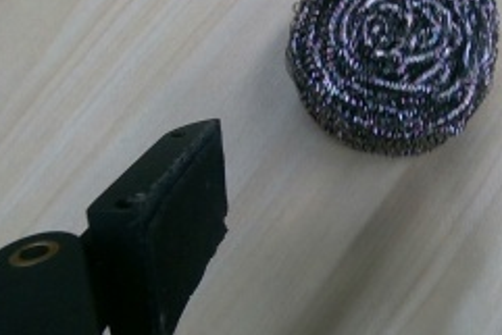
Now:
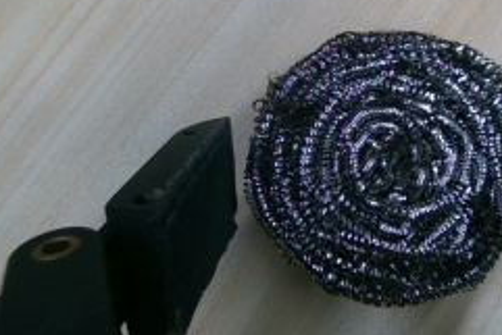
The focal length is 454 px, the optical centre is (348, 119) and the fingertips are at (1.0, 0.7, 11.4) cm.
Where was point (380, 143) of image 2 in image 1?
[385, 18]
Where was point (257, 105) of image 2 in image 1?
[296, 6]
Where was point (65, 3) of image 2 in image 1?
out of view
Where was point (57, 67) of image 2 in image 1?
out of view
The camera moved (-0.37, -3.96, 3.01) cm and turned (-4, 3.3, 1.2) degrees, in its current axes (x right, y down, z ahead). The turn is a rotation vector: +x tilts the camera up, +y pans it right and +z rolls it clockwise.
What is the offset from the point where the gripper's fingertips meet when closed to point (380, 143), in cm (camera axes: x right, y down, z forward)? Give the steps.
Match in image 1: (385, 18)
Lens distortion: small
With the camera's turn undone = (385, 18) rotated by (4, -3.3, -1.2) degrees = (357, -16)
Shift in y = -16 - 143 = -159 px
Pixels from centre = -16 - 119 = -135 px
Depth = (focal length * move down - pixels from centre * move ahead) / shift = (454 * (-3.96) - (-135) * 3.01) / (-159) = (-1797.84 - (-406.35)) / (-159) = -1391.49 / (-159) = 8.8 cm
Right of the camera = (x - centre x) * depth / focal length = (380 - 348) * 8.8 / 454 = 0.6 cm
Down from the camera = (y - centre y) * depth / focal length = (143 - 119) * 8.8 / 454 = 0.5 cm
From the fingertips = (right, down, depth) - fingertips = (0.6, 0.5, 8.8) - (1.0, 0.7, 11.4) = (-0.4, -0.2, -2.6) cm
Between the fingers? maybe
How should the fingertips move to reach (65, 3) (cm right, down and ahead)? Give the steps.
Match in image 1: out of view, so can't triangulate
Depth: about 12.7 cm
Right of the camera = (x - centre x) * depth / focal length = (65 - 348) * 12.7 / 454 = -7.9 cm
Down from the camera = (y - centre y) * depth / focal length = (3 - 119) * 12.7 / 454 = -3.2 cm
From the fingertips = (right, down, depth) - fingertips = (-7.9, -3.2, 12.7) - (1.0, 0.7, 11.4) = (-8.9, -3.9, 1.3) cm
Between the fingers? no
